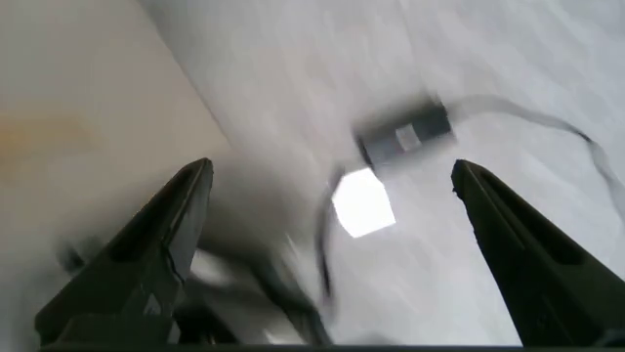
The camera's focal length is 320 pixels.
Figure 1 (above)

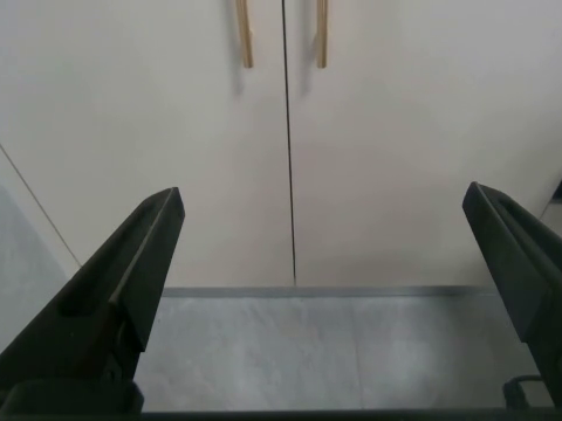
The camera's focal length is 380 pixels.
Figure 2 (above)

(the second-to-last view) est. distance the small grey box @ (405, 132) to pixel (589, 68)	0.430 meters
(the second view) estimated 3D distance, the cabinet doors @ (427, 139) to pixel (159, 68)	0.329 meters
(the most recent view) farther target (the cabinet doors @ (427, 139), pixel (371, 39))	The cabinet doors @ (427, 139)
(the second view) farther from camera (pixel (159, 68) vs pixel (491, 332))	Pixel (491, 332)
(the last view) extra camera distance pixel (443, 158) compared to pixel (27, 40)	0.068 meters
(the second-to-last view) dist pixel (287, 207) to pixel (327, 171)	0.126 meters
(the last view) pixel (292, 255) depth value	0.644 meters
